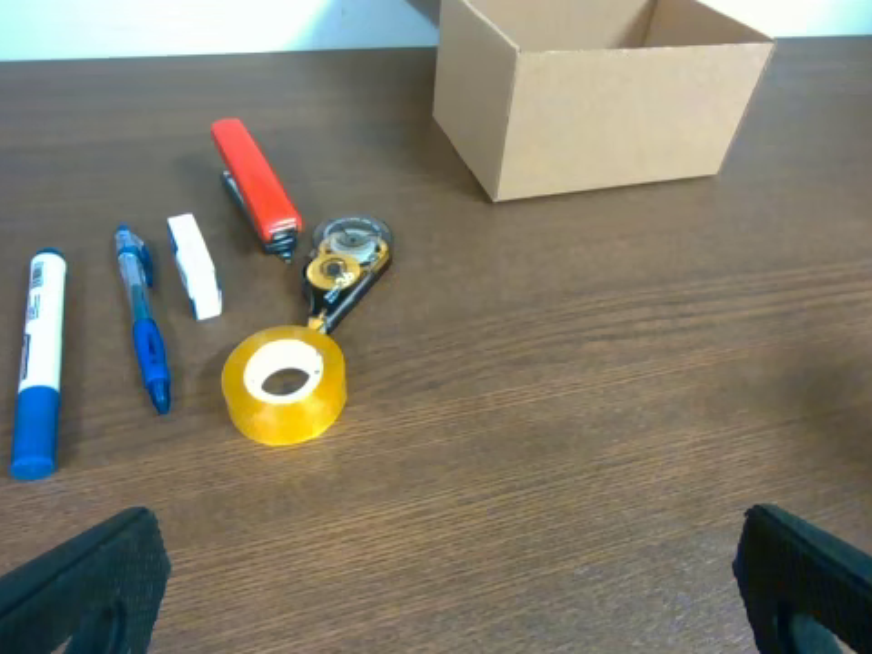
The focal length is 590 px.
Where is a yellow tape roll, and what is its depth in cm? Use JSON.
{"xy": [282, 416], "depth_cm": 25.0}
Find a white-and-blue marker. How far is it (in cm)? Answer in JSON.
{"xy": [35, 416], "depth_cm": 24.1}
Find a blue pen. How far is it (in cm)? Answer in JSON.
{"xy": [137, 271], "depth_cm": 31.2}
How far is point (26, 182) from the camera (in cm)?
37.5
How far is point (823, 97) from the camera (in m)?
0.60
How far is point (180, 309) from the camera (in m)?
0.31
